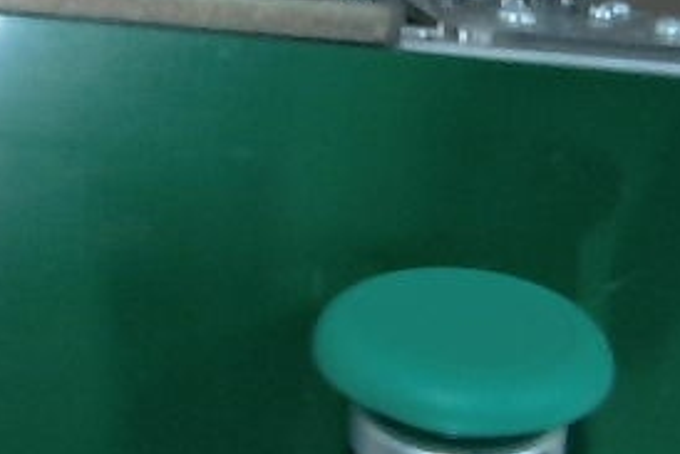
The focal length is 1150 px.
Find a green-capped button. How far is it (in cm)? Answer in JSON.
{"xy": [460, 360], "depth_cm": 14.9}
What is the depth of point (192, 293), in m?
0.175
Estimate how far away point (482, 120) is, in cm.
17.2
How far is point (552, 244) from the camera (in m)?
0.177
